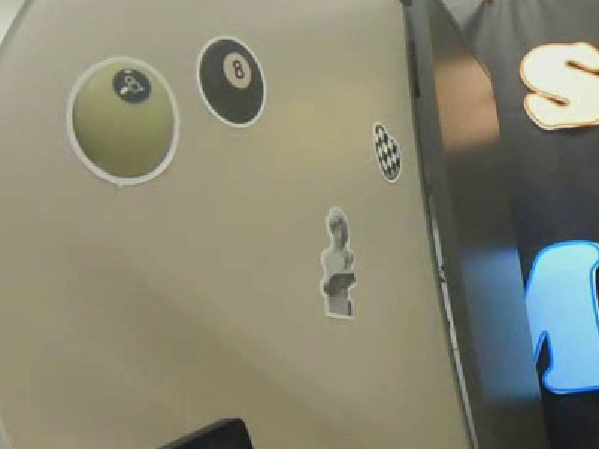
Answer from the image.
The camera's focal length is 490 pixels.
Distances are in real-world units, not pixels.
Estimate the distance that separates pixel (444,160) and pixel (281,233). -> ~20.7 centimetres
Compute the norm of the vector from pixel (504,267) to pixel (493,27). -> ~69.1 centimetres
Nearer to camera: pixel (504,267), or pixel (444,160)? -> Pixel (444,160)
